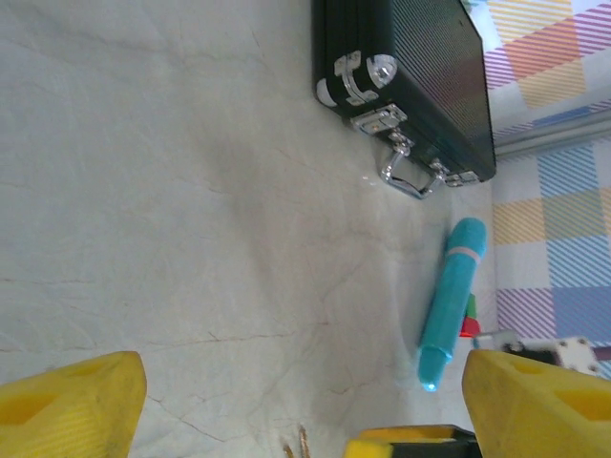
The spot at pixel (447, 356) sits 36.2 centimeters from the camera.
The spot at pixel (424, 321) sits 40.0 centimeters from the camera.
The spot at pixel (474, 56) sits 45.3 centimeters from the camera.
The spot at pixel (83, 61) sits 16.1 centimeters from the camera.
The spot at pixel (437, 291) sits 42.0 centimeters from the camera.
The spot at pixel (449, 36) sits 37.5 centimeters from the camera.
